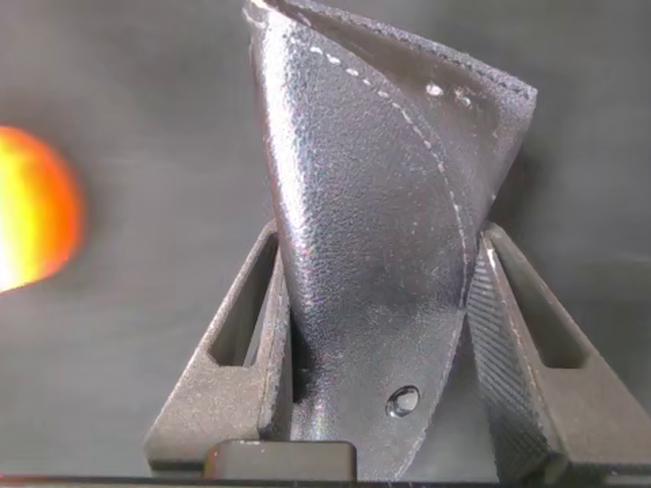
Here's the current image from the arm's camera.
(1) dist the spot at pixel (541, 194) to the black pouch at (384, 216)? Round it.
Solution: As the crow flies, the spot at pixel (541, 194) to the black pouch at (384, 216) is 4 inches.
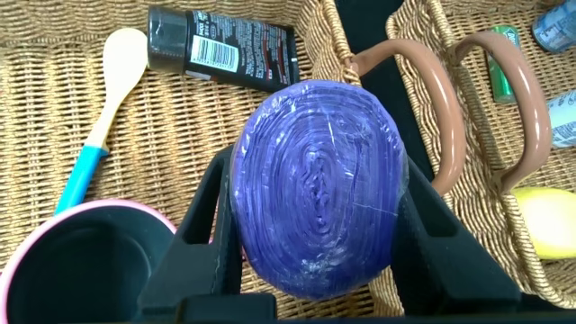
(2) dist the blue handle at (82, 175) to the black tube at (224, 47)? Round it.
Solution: As the crow flies, the blue handle at (82, 175) to the black tube at (224, 47) is 6 inches.
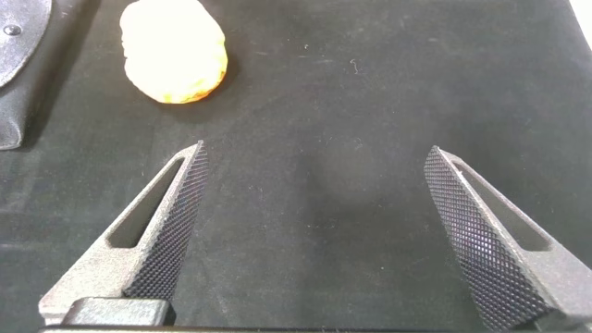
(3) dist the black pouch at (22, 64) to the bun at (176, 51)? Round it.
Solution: As the crow flies, the black pouch at (22, 64) to the bun at (176, 51) is 5 inches.
